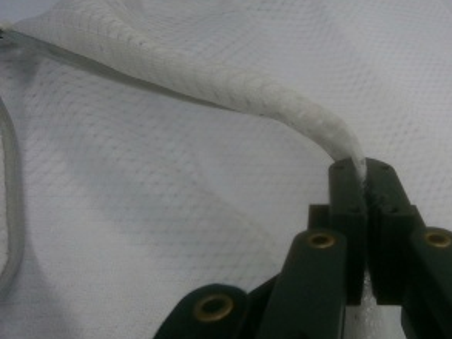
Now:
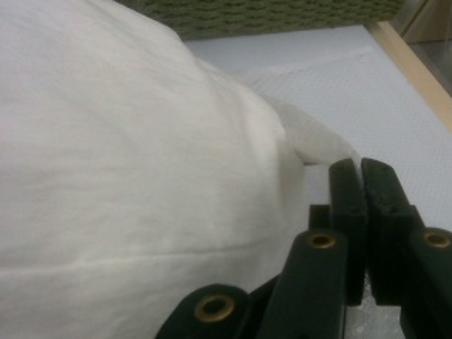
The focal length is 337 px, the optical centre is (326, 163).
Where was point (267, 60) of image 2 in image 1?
out of view
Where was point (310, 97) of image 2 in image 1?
[363, 10]
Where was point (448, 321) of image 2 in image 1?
on the gripper
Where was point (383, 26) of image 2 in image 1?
out of view
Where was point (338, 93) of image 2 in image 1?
[395, 5]
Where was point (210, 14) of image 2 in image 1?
out of view
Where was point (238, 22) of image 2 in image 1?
out of view
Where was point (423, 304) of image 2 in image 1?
on the gripper
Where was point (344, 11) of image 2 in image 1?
out of view
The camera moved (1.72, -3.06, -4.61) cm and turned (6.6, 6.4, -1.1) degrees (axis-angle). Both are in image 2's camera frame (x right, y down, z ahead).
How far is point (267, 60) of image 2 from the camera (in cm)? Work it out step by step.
Same point in image 1: out of view, so can't triangulate
Depth ~ 36.2 cm
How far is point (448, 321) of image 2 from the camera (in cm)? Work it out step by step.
Same point in image 1: it moves with the camera, so can't triangulate
Depth ~ 5.3 cm
